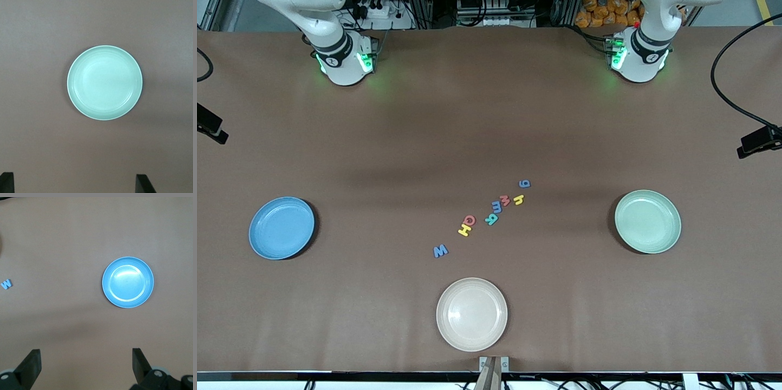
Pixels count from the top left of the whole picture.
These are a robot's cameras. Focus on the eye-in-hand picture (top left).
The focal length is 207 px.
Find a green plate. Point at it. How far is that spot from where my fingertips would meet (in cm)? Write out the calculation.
Where the fingertips would meet: pixel (75, 184), depth ≈ 16.4 cm
Green plate: pixel (104, 82), depth ≈ 56.7 cm
Ahead = object depth - fingertip depth = 56.7 - 16.4 = 40.3 cm
Right of the fingertips ≈ 5.3 cm
Down from the fingertips ≈ -12.6 cm
Distance = sqrt(ahead^2 + right^2 + down^2) = sqrt(40.3^2 + 5.3^2 + (-12.6)^2) = 42.6 cm
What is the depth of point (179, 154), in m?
0.627
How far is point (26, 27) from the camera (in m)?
0.535
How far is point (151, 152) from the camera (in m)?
0.624
